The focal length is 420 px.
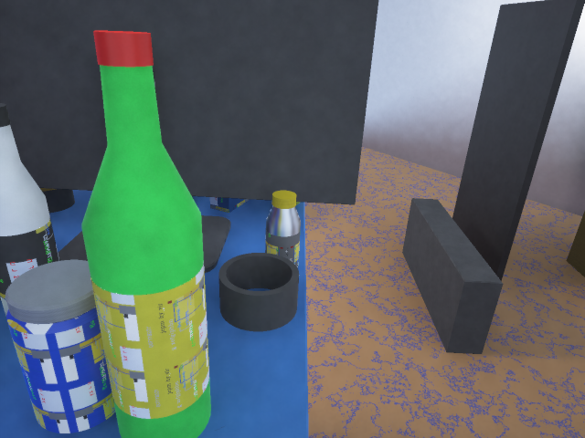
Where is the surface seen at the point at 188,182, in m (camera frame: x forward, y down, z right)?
(0.593, -0.051, -0.146)

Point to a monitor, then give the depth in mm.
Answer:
(216, 93), 540 mm

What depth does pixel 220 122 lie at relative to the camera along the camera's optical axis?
1.822 ft

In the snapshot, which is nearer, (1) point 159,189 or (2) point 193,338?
(1) point 159,189

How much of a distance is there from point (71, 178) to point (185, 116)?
19.3 cm

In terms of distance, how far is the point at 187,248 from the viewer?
10.73 inches

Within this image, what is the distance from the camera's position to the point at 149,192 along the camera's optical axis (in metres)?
0.252

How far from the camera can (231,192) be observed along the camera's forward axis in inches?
23.50

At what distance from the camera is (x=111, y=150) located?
25.1 cm

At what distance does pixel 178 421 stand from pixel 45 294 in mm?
136

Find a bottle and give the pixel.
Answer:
(283, 226)

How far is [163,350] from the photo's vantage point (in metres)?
0.288

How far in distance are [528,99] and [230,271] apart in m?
2.027

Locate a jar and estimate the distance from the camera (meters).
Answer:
(60,346), 0.300 meters

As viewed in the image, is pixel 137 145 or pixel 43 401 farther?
pixel 43 401

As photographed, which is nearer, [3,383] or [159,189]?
[159,189]

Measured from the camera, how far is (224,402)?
0.375m

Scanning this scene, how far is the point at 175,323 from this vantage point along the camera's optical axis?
285 mm

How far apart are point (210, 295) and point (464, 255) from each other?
157.7 centimetres

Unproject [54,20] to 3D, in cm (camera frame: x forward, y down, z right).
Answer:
(51.0, -24.1, -28.9)
